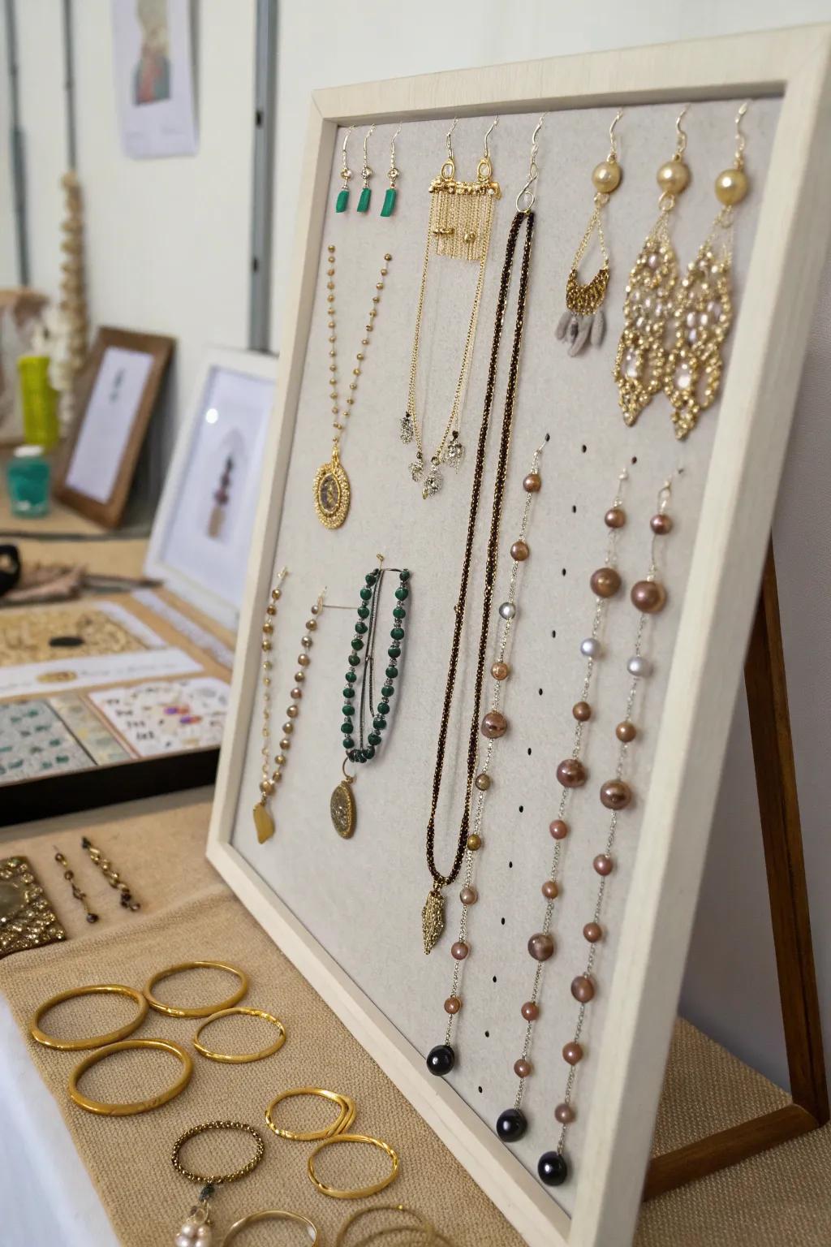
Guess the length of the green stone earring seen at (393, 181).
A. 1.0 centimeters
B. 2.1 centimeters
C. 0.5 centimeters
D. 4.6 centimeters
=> D.
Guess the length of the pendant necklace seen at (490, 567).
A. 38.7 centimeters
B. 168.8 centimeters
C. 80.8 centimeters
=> A.
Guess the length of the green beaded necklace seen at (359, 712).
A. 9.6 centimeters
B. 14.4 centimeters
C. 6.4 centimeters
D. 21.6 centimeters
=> B.
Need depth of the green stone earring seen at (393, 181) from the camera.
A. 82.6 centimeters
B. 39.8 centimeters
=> A.
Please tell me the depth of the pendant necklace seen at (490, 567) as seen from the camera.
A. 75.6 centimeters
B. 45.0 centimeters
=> A.
